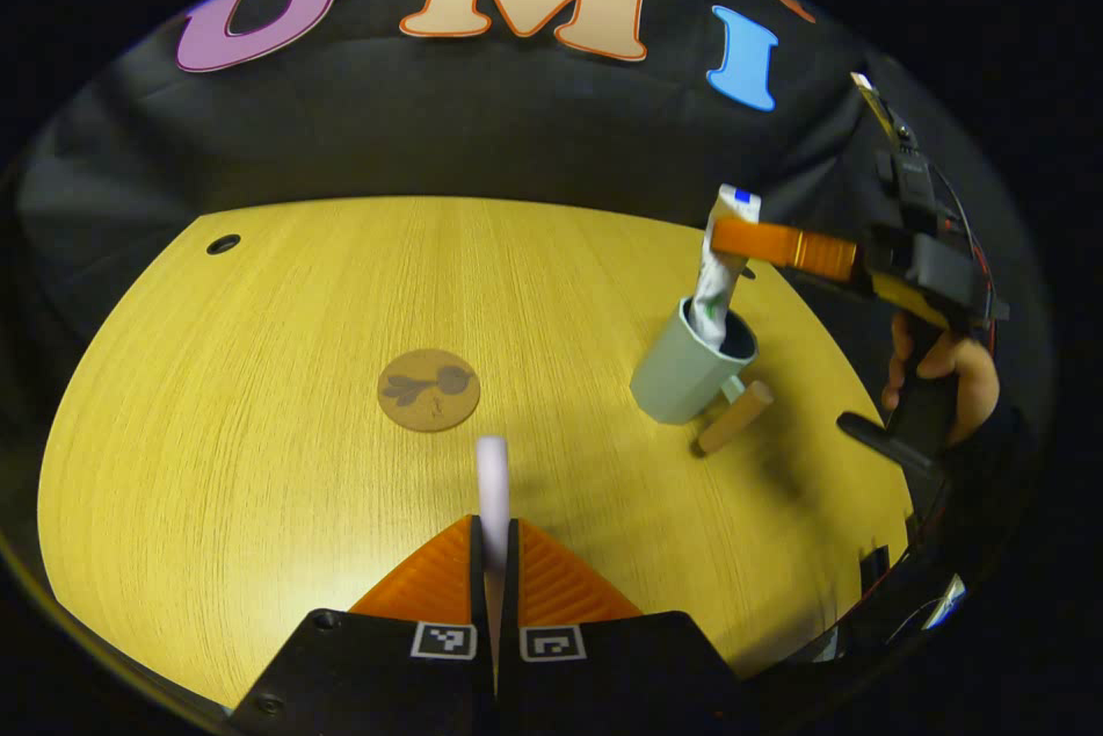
I'd like to know the width of the coaster.
A: 127mm B: 79mm C: 204mm
B
